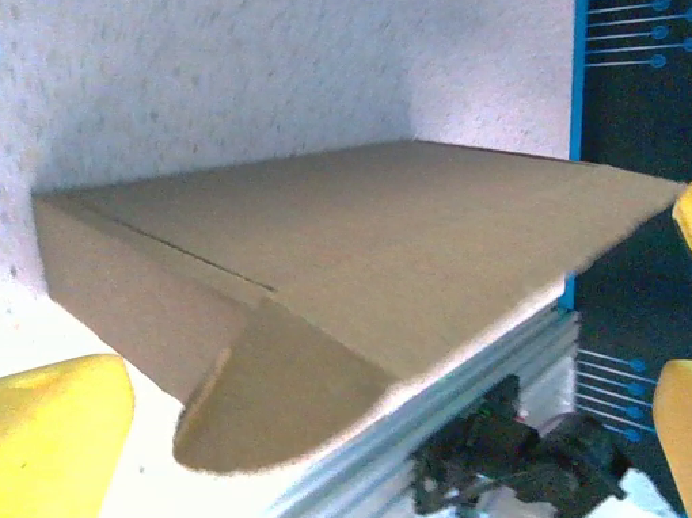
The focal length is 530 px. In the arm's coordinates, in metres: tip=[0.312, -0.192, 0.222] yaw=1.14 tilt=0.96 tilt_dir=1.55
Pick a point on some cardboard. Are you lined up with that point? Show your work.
Cardboard: at (292, 294)
Where the gripper would land if lowered vertically: (0, 230)
Offset right in the image ≈ 0.022 m
Offset up in the image ≈ 0.001 m
Image right, in the arm's axes = (cos(yaw), sin(yaw)) = (cos(1.14), sin(1.14)) = (0.418, 0.909)
Image up, in the arm's axes = (-sin(yaw), cos(yaw)) = (-0.909, 0.418)
Move = offset right * image right + offset up * image up = 0.022 * (0.418, 0.909) + 0.001 * (-0.909, 0.418) = (0.008, 0.020) m
Goal = tip + move = (0.312, -0.192) + (0.008, 0.020) = (0.320, -0.172) m
Length of the move = sqrt(0.008^2 + 0.020^2) = 0.022 m
Lined up (within 0.02 m)? 0.022 >= 0.02, so no
